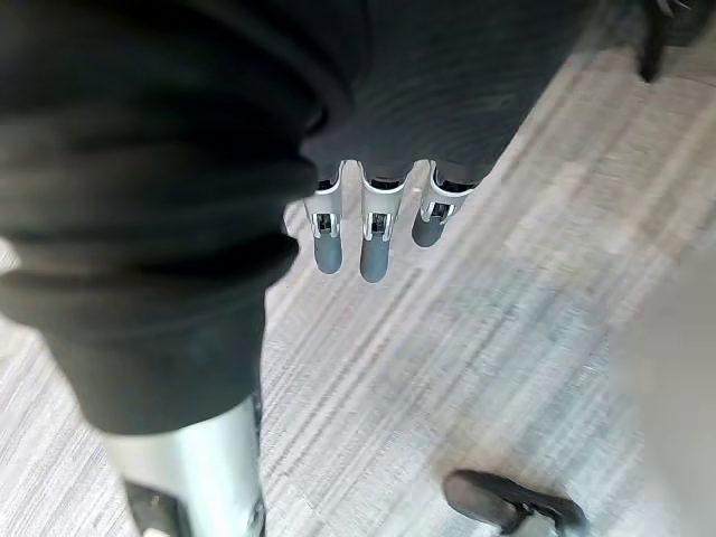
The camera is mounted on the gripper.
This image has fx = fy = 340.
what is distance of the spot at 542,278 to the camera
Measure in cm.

About 52.6 cm from the camera.

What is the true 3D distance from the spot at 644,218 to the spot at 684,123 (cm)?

Around 15.5 cm, point to point.

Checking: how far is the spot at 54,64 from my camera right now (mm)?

34 mm from the camera.

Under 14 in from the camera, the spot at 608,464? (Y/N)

N

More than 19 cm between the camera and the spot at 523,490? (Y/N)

Y

